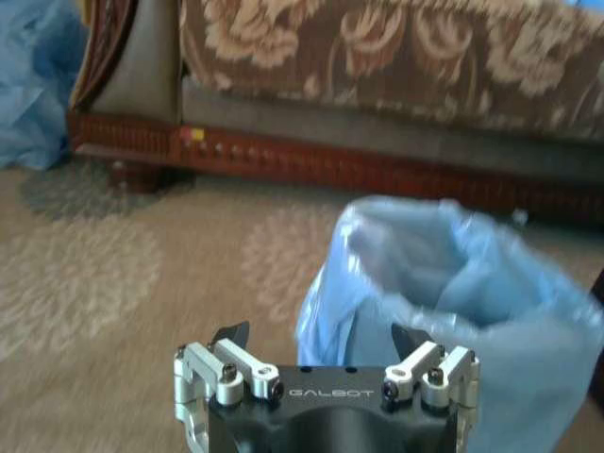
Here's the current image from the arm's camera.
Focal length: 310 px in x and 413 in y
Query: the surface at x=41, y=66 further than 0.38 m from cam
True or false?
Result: True
